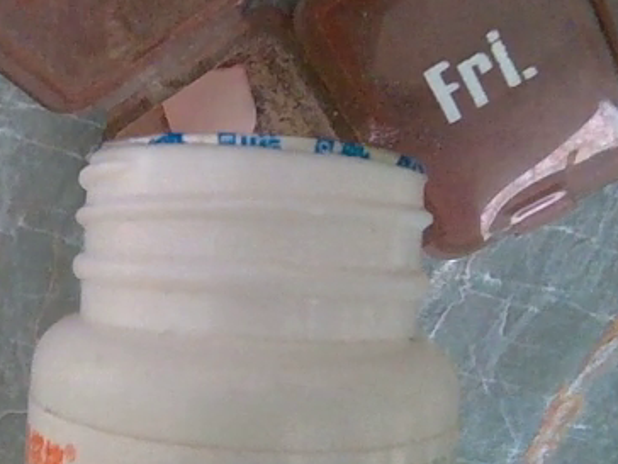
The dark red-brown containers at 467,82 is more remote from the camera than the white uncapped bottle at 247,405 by 25 millimeters.
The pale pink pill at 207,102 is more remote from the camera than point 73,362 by 21 millimeters.
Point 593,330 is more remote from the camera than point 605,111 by 41 millimeters.
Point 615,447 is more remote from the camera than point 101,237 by 72 millimeters.
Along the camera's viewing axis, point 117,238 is 60 millimeters out.
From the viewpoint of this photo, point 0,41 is 62 millimeters away.
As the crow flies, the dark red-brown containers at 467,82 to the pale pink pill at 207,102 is 30 millimeters.
